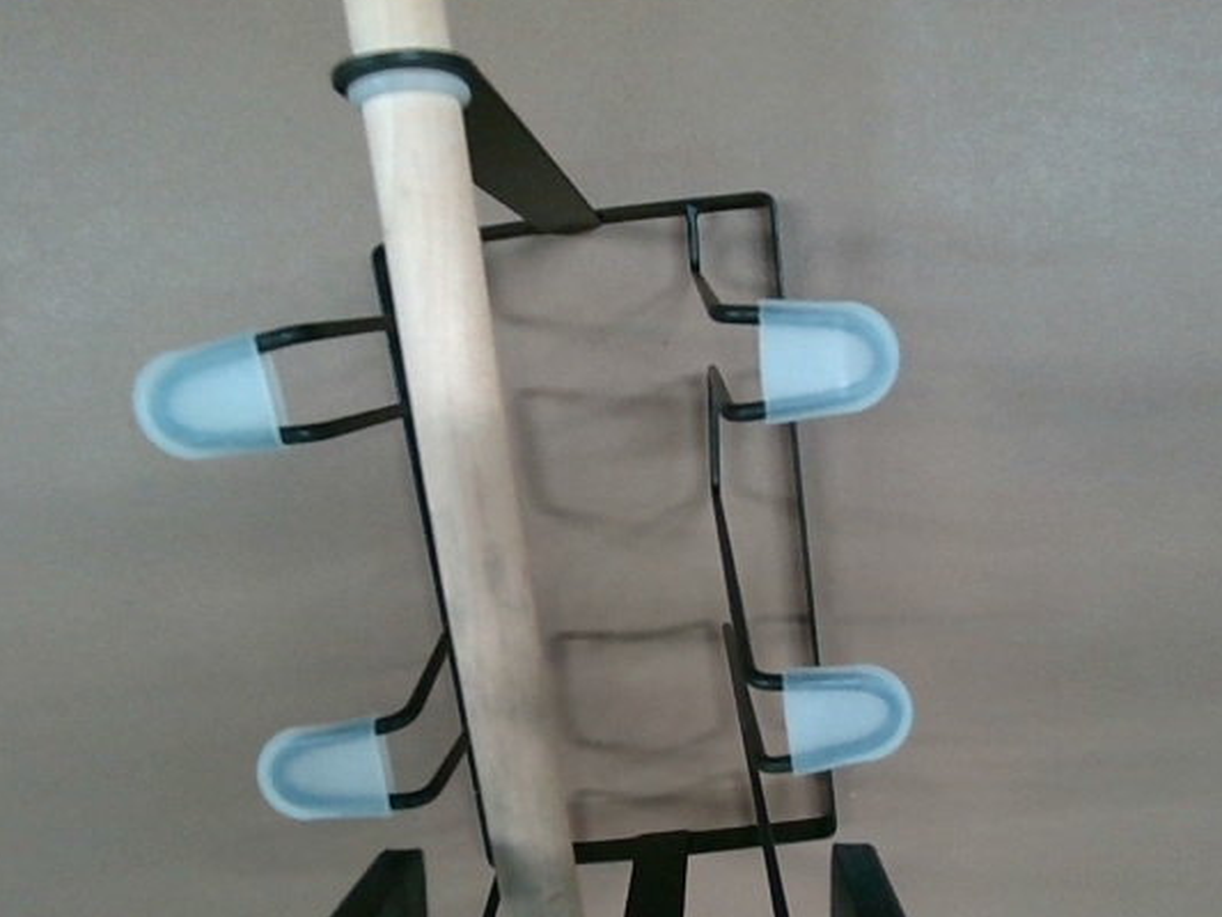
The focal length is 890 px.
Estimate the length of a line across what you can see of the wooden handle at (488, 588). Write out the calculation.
True span ~ 1.3 cm
Edge pixels: (446, 596), (530, 582)
Apparent span = sqrt((530 - 446)**2 + (596 - 582)**2) = 85 px
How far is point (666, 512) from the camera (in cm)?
31.6
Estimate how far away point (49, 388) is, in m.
0.311
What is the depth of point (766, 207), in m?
0.291
